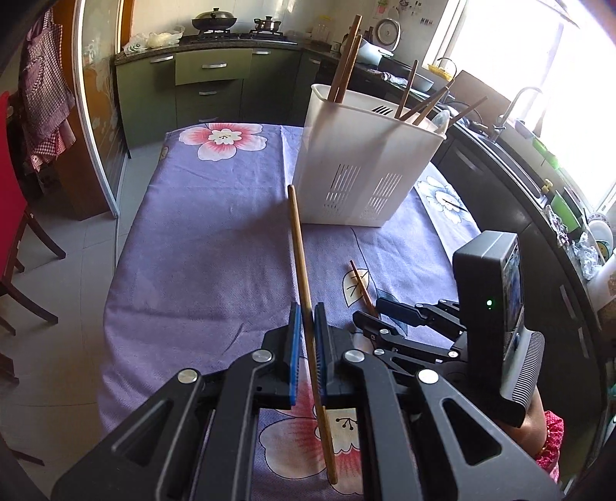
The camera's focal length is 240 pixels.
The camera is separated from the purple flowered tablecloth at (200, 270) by 22.4 centimetres.
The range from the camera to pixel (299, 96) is 143.3 centimetres.
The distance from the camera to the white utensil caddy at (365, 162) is 21.8 centimetres.
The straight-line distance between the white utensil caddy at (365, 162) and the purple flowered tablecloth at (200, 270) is 19.8 centimetres.
